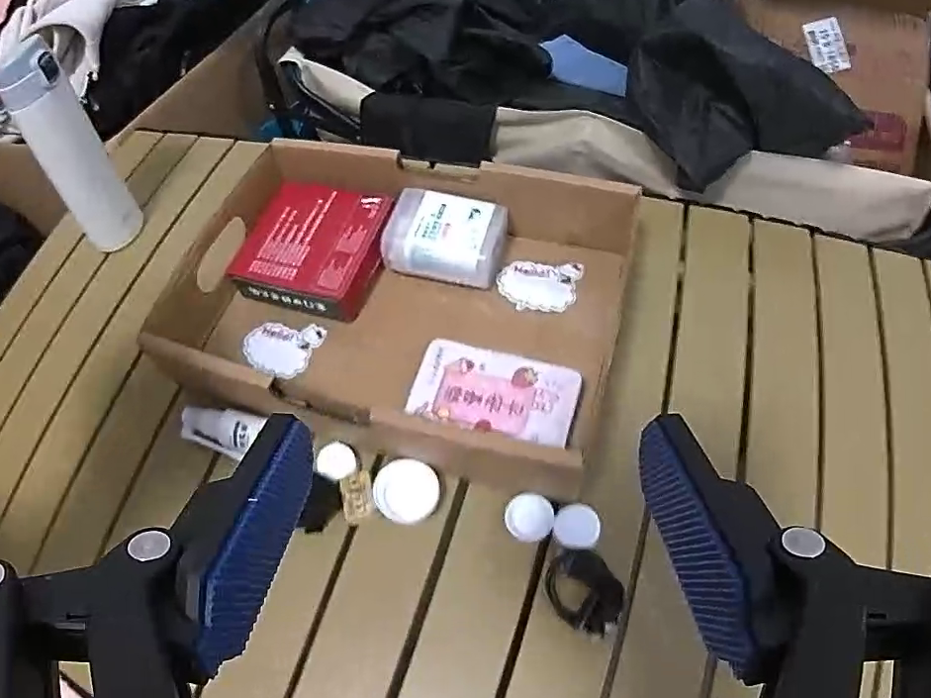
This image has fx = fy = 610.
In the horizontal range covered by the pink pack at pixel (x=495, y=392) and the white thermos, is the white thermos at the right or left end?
Left

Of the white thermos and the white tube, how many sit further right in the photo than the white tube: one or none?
None

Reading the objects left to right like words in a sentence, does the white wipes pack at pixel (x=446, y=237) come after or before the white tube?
After

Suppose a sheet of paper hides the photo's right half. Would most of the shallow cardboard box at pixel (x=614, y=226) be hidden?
Yes

